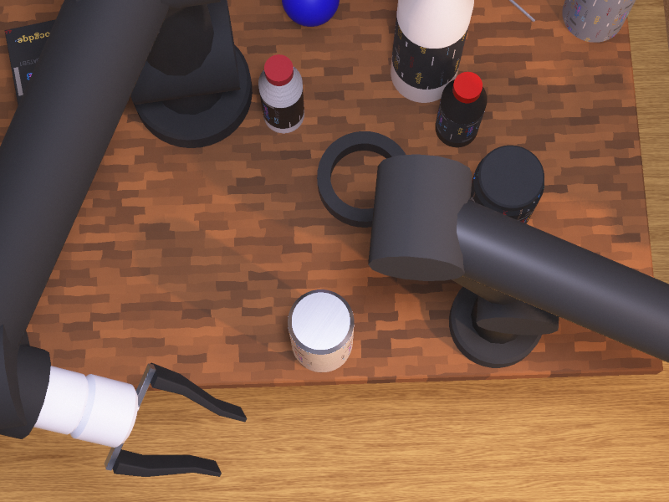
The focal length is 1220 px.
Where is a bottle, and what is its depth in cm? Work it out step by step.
Position in the image: (281, 94)
Edge pixels: (260, 95), (302, 92)
Size in pixels = √((302 - 260)² + (95 - 92)²) = 42 px
Physical size ≈ 4.4 cm
Depth = focal length × physical size / size in pixels = 1220 × 4.4 / 42 = 127.8 cm
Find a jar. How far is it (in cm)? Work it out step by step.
Position in the image: (509, 181)
Edge pixels: (478, 166), (542, 193)
Size in pixels = √((542 - 478)² + (193 - 166)²) = 69 px
Physical size ≈ 6.9 cm
Depth = focal length × physical size / size in pixels = 1220 × 6.9 / 69 = 122.0 cm
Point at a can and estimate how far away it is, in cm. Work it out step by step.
Position in the image: (321, 330)
Edge pixels: (288, 330), (353, 330)
Size in pixels = 353 - 288 = 65 px
Physical size ≈ 6.4 cm
Depth = focal length × physical size / size in pixels = 1220 × 6.4 / 65 = 120.1 cm
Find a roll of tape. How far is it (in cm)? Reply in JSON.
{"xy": [334, 156], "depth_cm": 135.0}
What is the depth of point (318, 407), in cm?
192.8
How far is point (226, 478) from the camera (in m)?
1.90
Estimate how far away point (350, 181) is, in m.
1.37
